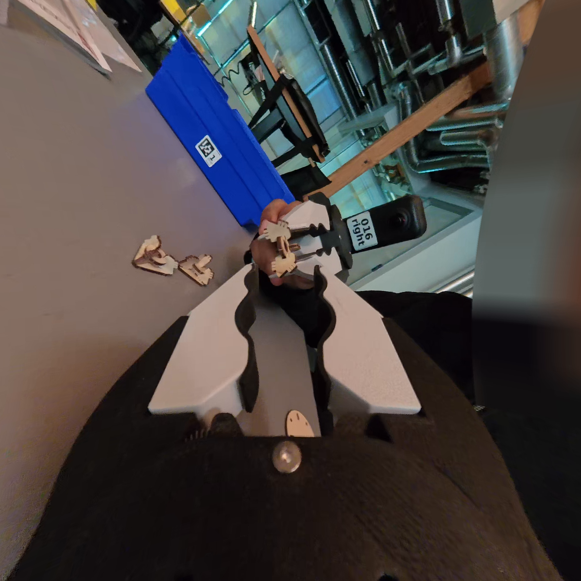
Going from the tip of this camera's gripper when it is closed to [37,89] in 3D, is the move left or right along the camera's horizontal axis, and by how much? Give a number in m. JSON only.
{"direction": "left", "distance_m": 0.196}

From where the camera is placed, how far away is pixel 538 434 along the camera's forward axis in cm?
22.9

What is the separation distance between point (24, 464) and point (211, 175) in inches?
17.28

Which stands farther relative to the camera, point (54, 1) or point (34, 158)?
point (54, 1)

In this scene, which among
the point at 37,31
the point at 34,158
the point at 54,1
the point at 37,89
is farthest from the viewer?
the point at 54,1

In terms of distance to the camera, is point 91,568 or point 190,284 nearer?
point 91,568

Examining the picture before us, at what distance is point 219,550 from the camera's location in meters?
0.039

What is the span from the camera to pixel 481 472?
0.169ft

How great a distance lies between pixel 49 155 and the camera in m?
0.164

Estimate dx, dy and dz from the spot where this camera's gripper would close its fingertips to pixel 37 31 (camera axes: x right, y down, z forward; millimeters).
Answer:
(-240, -232, 79)

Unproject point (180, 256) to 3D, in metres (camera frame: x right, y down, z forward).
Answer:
(-0.105, -0.033, 0.232)

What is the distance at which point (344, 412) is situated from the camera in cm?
7.1

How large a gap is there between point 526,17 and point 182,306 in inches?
147.32

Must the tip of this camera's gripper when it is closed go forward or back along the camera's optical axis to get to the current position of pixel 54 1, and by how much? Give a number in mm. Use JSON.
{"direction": "forward", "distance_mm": 120}

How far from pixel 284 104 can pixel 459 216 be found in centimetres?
289.2

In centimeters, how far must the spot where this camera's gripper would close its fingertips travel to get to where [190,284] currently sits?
11.4

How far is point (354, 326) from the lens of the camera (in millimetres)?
89

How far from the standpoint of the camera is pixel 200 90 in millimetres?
386

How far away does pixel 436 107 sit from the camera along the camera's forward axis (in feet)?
7.983

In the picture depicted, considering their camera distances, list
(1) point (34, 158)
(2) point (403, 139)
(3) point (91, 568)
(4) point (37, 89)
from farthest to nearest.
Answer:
(2) point (403, 139), (4) point (37, 89), (1) point (34, 158), (3) point (91, 568)

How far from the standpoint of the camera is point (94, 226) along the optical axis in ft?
0.540

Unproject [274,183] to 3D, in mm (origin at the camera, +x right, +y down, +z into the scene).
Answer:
(-28, -182, 414)

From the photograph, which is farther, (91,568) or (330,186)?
(330,186)

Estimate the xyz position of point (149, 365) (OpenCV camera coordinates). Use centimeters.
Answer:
(-4.3, 2.3, 7.4)

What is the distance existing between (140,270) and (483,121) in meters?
3.067

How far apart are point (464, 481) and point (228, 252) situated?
0.323 meters

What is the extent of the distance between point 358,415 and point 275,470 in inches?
1.07
